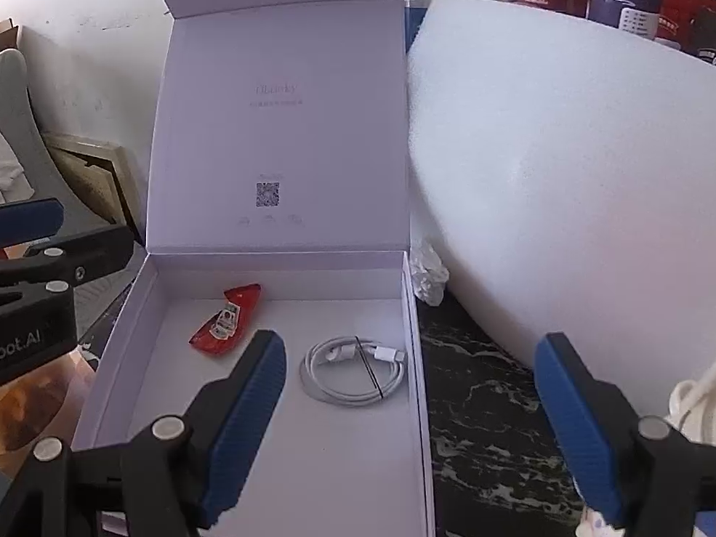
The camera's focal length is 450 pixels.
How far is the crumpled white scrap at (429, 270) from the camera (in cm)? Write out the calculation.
Physical span: about 5.8 cm
Opposite edges: (425, 238), (434, 306)
Span in the image = sqrt((434 - 425)^2 + (306 - 238)^2) = 69 px
Depth = focal length * physical span / span in the image = 450 * 5.8 / 69 = 37.8 cm
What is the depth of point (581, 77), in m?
0.235
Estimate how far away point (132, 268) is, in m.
0.768
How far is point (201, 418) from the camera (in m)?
0.070
